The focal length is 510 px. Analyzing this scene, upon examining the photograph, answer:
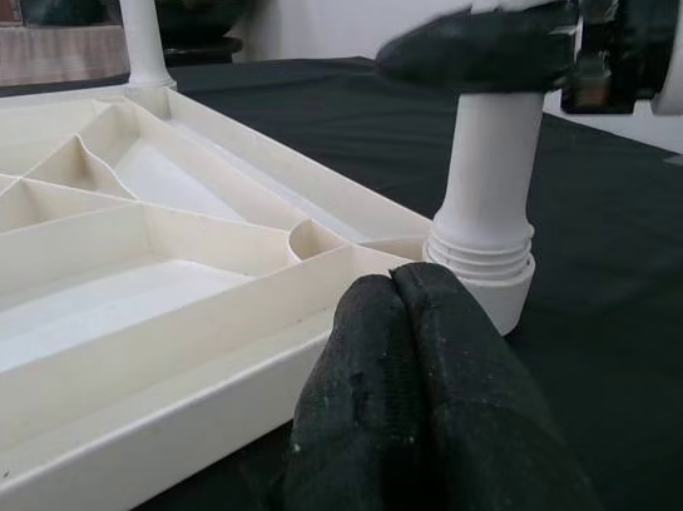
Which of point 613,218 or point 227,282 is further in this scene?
point 613,218

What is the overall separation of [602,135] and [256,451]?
58.1 cm

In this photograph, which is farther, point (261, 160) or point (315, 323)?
point (261, 160)

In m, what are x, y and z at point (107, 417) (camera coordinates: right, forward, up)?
(-0.089, 0.203, -0.062)

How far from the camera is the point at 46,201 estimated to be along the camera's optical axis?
33.3cm

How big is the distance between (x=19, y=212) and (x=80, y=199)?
3.9cm

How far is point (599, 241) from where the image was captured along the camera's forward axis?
14.34 inches

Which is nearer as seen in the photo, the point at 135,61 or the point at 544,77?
the point at 544,77

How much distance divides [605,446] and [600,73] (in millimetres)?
146

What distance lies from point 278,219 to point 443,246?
0.365 feet

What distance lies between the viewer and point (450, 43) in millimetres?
177

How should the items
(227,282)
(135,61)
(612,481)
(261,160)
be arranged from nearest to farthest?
1. (612,481)
2. (227,282)
3. (261,160)
4. (135,61)

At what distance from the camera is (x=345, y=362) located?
69mm

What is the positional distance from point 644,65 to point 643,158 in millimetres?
425

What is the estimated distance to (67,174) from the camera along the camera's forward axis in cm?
38.7

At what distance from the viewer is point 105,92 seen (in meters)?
0.54

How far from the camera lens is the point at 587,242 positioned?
0.36 metres

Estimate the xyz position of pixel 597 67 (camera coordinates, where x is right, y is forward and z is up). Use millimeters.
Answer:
(91, 178, 67)

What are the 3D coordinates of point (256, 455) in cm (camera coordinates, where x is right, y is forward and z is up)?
(-3.2, 20.0, -7.6)

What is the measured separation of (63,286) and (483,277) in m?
0.23

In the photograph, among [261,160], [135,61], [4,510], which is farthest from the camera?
[135,61]

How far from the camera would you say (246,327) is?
22.8 cm

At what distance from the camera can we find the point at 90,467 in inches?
6.30
